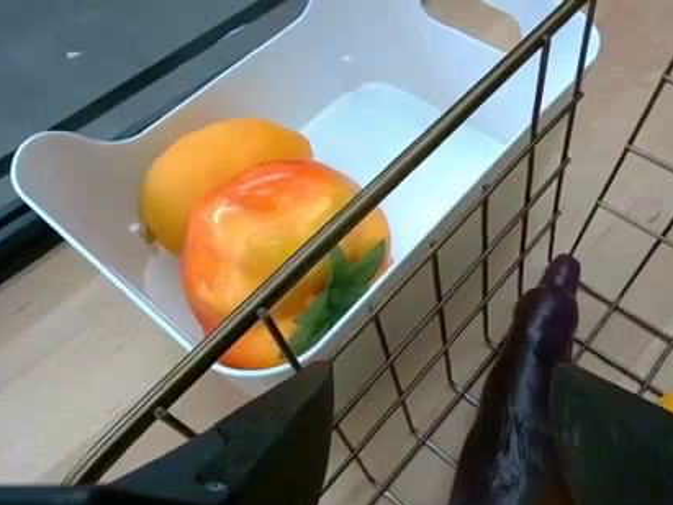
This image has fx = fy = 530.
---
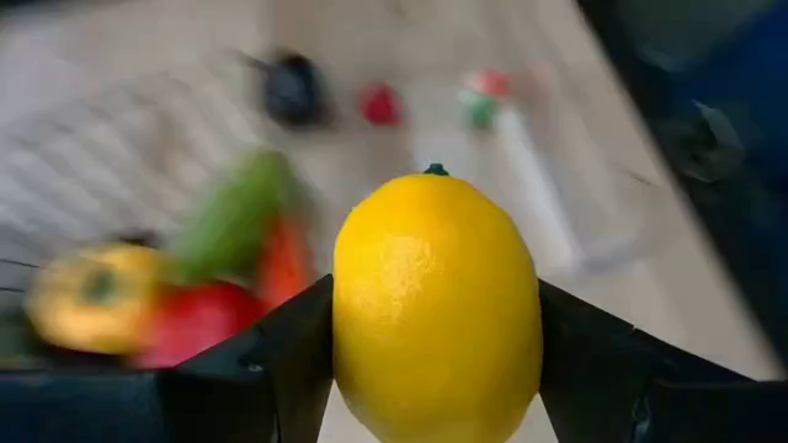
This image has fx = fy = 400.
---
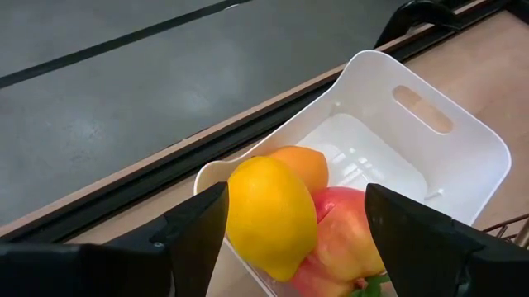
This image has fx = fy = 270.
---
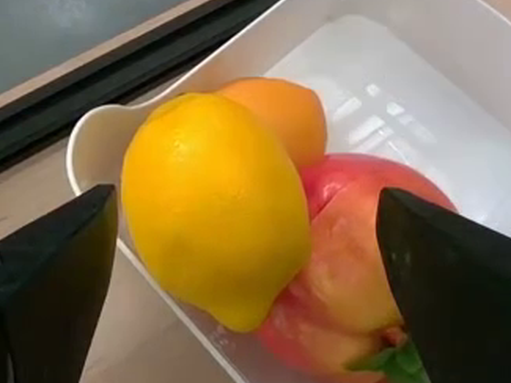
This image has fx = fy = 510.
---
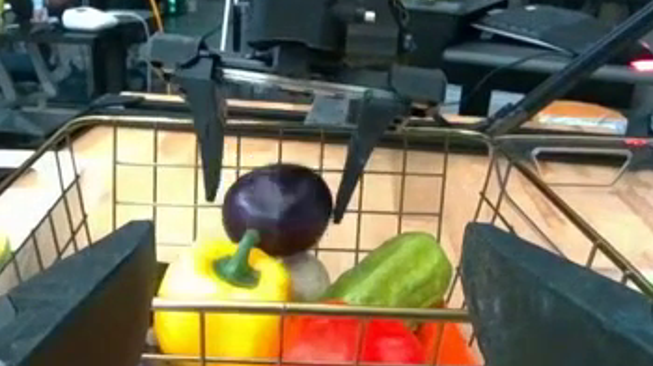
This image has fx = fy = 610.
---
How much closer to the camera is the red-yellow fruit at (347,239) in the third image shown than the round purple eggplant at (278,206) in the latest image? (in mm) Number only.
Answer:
189
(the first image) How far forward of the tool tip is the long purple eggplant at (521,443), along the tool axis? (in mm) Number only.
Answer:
34
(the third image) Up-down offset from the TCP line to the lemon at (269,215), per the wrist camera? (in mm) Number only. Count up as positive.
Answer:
-21
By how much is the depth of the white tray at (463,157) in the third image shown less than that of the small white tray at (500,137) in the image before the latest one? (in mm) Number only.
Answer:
39
